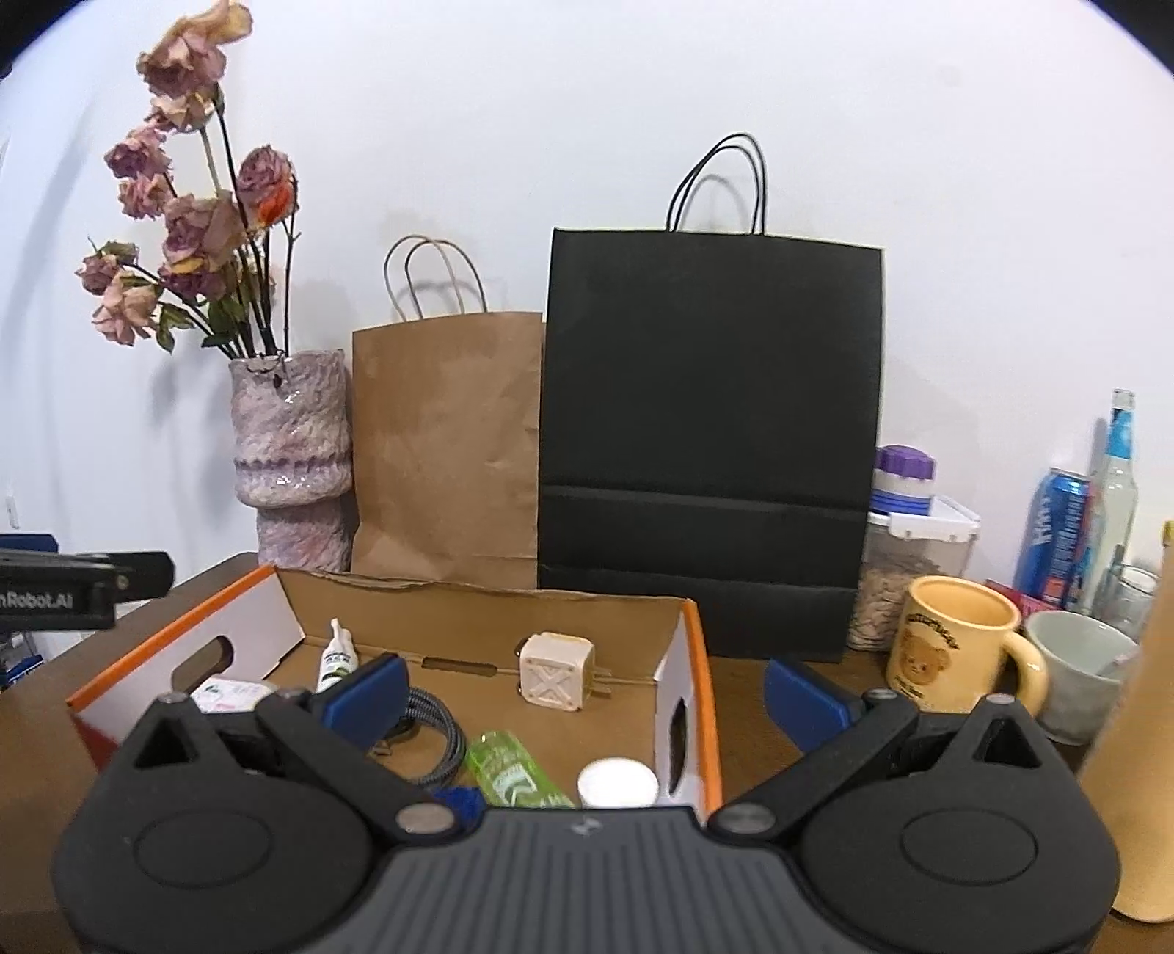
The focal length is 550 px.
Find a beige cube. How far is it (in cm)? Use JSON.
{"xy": [556, 664], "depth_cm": 33.2}
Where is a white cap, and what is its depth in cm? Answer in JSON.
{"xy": [609, 783], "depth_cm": 25.4}
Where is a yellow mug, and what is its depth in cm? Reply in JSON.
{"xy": [955, 637], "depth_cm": 30.2}
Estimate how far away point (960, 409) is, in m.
0.43
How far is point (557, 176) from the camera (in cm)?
43.7
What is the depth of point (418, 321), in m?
0.46
